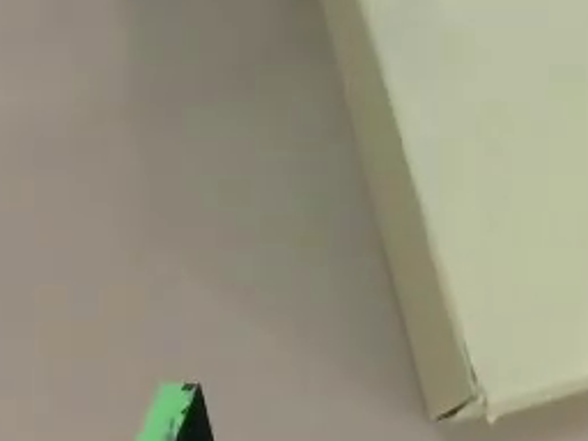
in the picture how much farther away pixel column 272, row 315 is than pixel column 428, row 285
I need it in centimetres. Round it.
About 9 cm.

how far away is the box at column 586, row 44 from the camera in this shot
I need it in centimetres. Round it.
About 32 cm.

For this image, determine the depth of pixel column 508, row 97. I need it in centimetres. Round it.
About 32 cm.

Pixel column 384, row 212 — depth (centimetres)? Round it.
About 40 cm.

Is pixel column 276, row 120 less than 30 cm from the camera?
No.

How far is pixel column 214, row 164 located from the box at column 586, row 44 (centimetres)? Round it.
About 21 cm.

